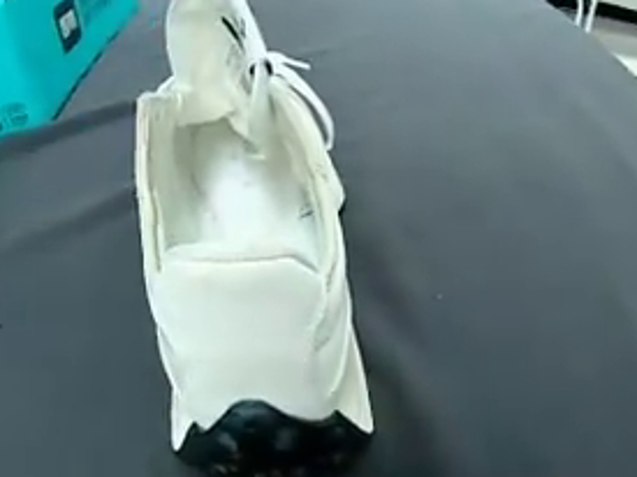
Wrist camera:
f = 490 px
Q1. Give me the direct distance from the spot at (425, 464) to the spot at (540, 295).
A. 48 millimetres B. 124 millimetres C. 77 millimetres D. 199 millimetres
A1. B

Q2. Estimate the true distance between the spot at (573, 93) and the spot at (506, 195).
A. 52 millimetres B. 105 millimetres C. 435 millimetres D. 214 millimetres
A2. D

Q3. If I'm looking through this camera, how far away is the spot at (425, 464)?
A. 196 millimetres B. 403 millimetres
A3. A

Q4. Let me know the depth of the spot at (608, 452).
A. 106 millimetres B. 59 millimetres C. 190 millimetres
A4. C

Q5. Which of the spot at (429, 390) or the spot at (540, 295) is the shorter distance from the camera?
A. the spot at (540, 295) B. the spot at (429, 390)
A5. B

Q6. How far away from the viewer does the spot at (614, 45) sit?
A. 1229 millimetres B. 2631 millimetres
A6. B

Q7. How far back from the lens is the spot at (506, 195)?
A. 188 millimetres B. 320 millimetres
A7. B

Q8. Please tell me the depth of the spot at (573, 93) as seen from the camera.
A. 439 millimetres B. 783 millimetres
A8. A

